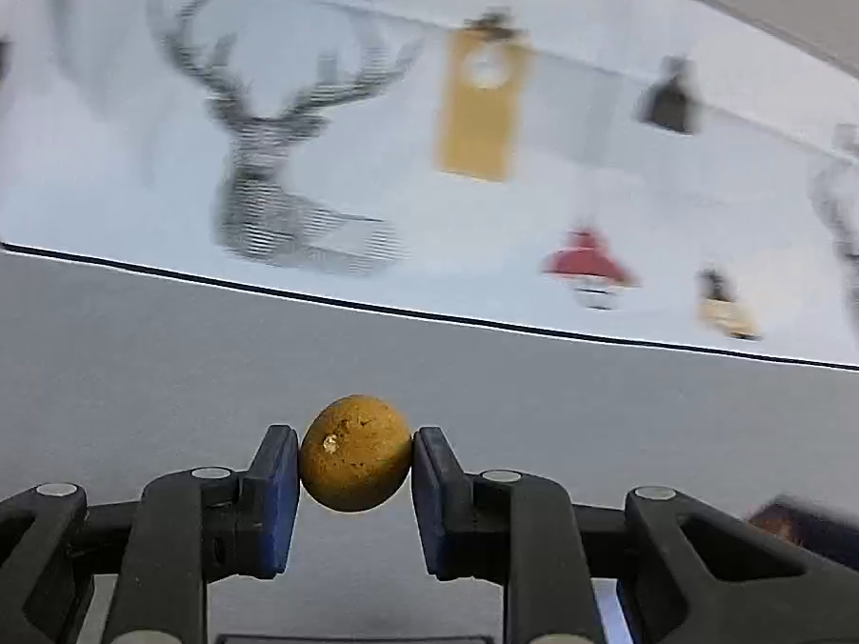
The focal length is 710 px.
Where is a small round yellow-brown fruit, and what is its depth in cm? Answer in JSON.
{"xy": [355, 452], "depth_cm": 14.0}
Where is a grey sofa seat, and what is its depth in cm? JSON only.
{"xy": [94, 358], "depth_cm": 34.2}
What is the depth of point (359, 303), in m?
0.438
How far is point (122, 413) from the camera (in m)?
0.321
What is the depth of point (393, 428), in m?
0.145
